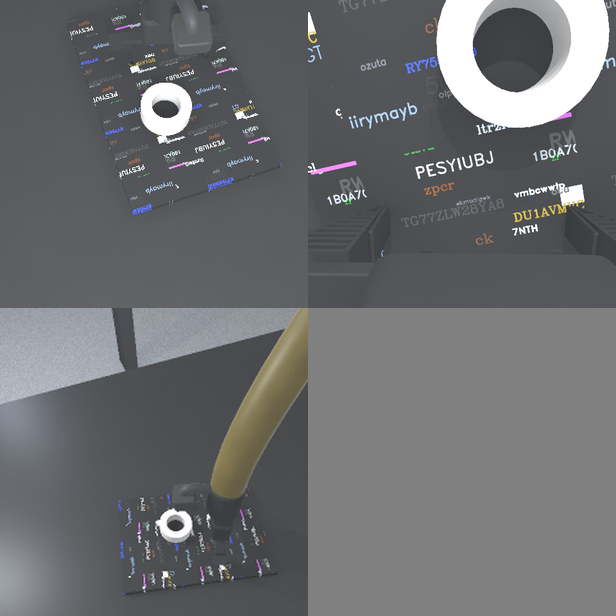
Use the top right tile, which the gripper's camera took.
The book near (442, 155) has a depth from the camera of 4.7 in.
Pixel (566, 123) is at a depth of 4.6 in.
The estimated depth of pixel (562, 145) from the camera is 4.6 in.
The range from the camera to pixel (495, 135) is 4.6 in.
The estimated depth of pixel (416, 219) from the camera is 4.9 in.
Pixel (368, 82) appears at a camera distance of 4.5 in.
